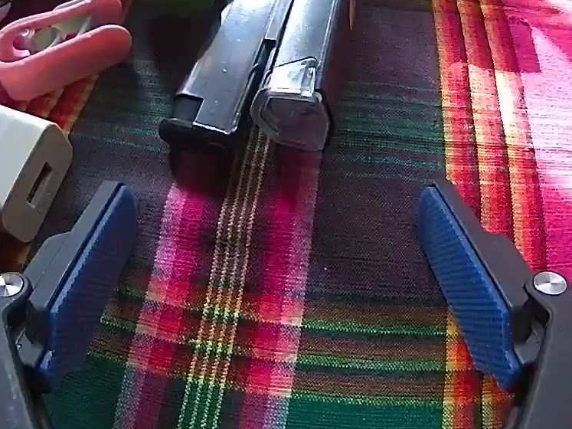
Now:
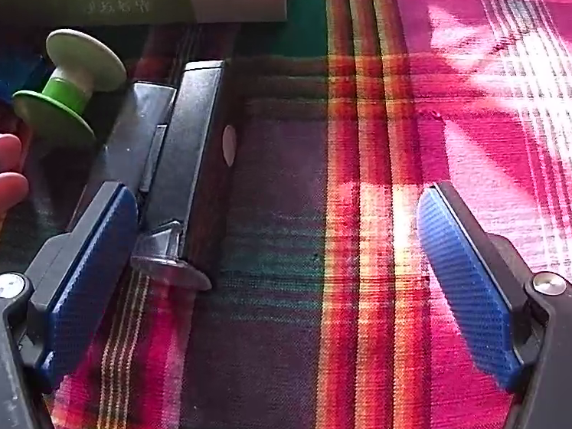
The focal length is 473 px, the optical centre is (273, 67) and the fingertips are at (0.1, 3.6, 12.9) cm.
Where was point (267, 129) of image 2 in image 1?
[375, 15]
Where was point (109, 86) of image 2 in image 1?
out of view
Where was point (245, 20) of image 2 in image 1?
out of view
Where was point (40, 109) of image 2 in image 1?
out of view
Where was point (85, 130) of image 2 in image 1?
out of view
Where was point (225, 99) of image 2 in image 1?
out of view
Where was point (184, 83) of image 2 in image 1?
out of view
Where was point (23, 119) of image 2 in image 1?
out of view
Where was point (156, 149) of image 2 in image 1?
[282, 10]
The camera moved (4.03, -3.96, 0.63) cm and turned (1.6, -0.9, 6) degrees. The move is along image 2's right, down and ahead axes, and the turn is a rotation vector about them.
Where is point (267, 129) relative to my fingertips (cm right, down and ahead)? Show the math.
Match in image 1: (375, 15)
Lens distortion: small
With the camera's turn undone = (375, 15) rotated by (-1.6, 0.9, -6) degrees = (377, 17)
Parallax in y = 17 - 129 = -112 px
Pixels from centre = 17 - 67 = -50 px
Depth = (focal length × move down - pixels from centre × move ahead) / parallax = (473 × (-3.96) - (-50) × 0.63) / (-112) = (-1873.08 - (-31.5)) / (-112) = -1841.58 / (-112) = 16.4 cm
Right of the camera = (x - centre x) × depth / focal length = (267 - 273) × 16.4 / 473 = -0.2 cm
Down from the camera = (y - centre y) × depth / focal length = (129 - 67) × 16.4 / 473 = 2.1 cm
From the fingertips = (right, down, depth) - fingertips = (-0.2, 2.1, 16.4) - (0.1, 3.6, 12.9) = (-0.3, -1.5, 3.5) cm
Between the fingers? no
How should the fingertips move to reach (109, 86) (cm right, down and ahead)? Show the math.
Match in image 1: out of view, so can't triangulate
Depth ≈ 16.5 cm
Right of the camera ≈ -6.0 cm
Down from the camera ≈ 0.7 cm
From the fingertips = (right, down, depth) - fingertips = (-6.0, 0.7, 16.5) - (0.1, 3.6, 12.9) = (-6.1, -2.9, 3.6) cm
Between the fingers? no
